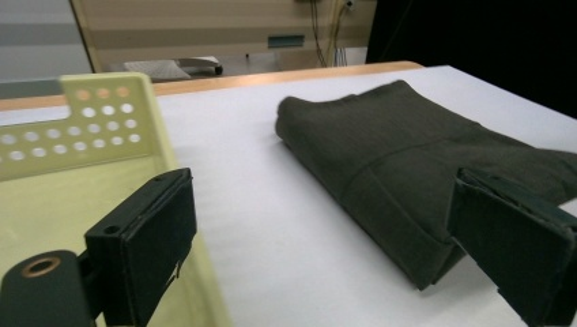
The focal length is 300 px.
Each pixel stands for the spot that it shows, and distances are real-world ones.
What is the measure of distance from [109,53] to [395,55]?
1302 mm

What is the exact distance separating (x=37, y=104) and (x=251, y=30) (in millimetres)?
1207

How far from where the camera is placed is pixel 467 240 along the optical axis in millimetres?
88

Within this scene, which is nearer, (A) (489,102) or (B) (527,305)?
(B) (527,305)

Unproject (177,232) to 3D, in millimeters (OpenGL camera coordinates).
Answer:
(-32, -20, -84)

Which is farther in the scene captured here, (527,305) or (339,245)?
(339,245)

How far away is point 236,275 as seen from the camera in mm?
203

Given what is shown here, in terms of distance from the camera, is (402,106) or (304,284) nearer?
(304,284)

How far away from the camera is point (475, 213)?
8.4cm

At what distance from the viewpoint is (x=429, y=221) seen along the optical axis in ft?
0.625

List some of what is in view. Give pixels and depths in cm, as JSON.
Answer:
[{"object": "garment", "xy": [396, 156], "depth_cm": 24.8}, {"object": "basket wall", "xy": [87, 136], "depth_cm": 26.4}]

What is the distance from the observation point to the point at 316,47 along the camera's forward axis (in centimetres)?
165.5

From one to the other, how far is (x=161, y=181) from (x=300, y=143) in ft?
0.698

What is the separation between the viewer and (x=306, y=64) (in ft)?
6.145

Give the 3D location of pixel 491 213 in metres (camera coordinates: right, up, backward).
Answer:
(0.054, -0.013, -0.078)

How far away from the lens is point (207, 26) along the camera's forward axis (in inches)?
53.24

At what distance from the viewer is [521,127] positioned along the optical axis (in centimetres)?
43.0

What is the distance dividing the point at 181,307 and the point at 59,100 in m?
0.393
